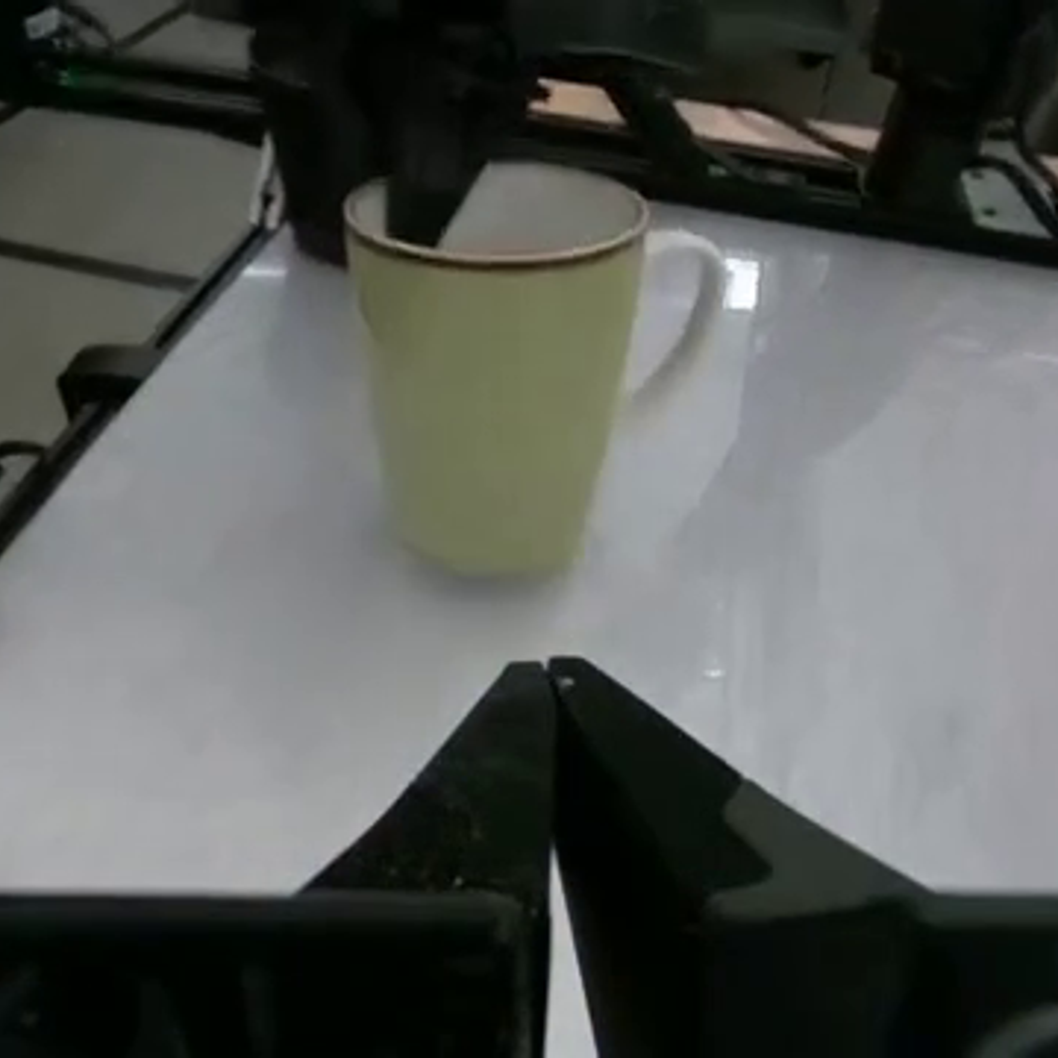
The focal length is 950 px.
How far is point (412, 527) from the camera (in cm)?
34.1
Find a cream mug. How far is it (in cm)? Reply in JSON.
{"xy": [498, 310], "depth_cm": 26.8}
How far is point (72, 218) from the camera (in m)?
2.567
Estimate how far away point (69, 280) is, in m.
2.339
